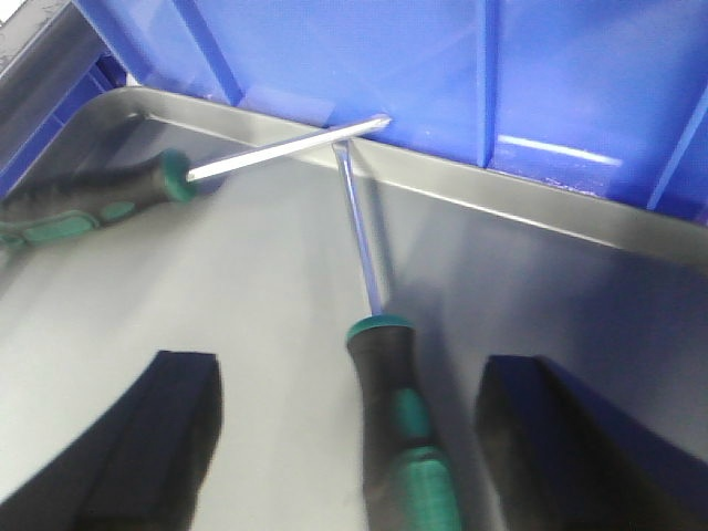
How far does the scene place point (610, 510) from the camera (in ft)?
0.222

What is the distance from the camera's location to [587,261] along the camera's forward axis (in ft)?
0.708

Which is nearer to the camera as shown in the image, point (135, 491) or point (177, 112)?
point (135, 491)

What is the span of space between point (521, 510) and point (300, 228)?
0.600 feet

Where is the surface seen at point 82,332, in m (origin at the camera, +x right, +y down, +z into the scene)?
(-0.124, 0.039, 0.252)

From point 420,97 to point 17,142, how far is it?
0.267m

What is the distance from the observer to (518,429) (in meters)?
0.086

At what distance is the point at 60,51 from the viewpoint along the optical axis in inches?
14.06

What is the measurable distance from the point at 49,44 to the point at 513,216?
31.0cm

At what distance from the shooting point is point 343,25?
208 millimetres

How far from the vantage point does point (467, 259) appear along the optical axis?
227 millimetres

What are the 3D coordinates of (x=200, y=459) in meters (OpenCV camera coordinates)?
(-0.026, 0.036, 0.092)

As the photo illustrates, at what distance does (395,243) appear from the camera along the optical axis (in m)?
0.236

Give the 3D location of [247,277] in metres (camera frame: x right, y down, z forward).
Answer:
(-0.048, 0.014, 0.246)

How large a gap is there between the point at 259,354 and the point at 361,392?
0.056m

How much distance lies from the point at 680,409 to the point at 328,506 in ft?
0.414

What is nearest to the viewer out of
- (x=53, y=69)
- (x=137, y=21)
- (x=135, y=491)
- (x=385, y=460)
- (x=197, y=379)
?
(x=135, y=491)

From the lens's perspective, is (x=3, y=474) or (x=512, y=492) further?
(x=3, y=474)

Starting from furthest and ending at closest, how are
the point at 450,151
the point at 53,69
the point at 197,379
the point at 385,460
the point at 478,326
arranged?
1. the point at 53,69
2. the point at 450,151
3. the point at 478,326
4. the point at 385,460
5. the point at 197,379

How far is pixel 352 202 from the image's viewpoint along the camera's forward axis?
0.798ft

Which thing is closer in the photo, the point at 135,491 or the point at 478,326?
the point at 135,491

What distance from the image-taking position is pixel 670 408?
0.188 m

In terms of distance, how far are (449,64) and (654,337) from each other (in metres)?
0.123
